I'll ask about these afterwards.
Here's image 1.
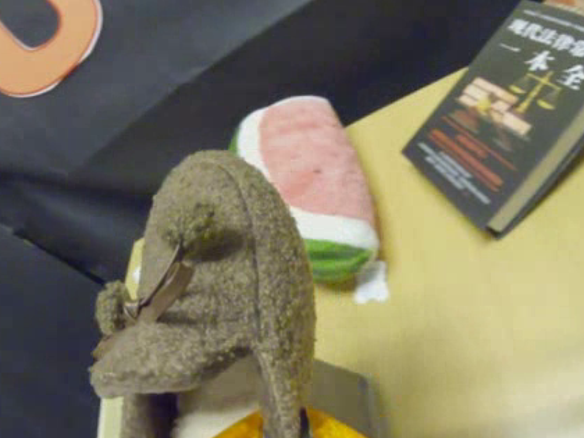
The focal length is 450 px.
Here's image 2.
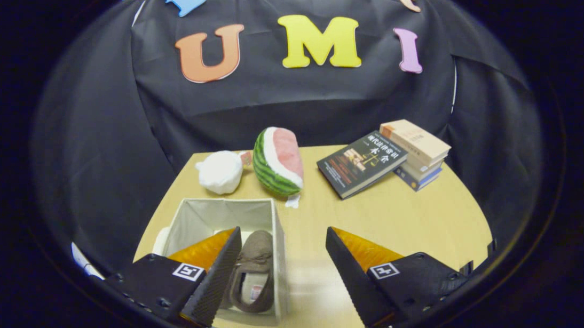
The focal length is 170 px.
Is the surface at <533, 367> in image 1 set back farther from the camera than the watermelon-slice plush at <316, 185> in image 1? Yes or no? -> No.
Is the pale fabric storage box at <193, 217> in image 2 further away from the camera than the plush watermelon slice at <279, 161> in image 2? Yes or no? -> No.
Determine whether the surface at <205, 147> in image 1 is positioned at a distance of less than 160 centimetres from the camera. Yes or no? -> Yes.
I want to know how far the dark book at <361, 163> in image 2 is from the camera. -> 50.4 centimetres.
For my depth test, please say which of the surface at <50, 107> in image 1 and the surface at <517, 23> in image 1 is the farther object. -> The surface at <50, 107> in image 1.
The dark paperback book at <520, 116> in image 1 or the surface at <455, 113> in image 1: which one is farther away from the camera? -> The more distant is the surface at <455, 113> in image 1.
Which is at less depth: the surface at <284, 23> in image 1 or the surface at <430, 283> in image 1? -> The surface at <430, 283> in image 1 is closer.
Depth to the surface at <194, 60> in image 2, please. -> Around 53.5 centimetres.
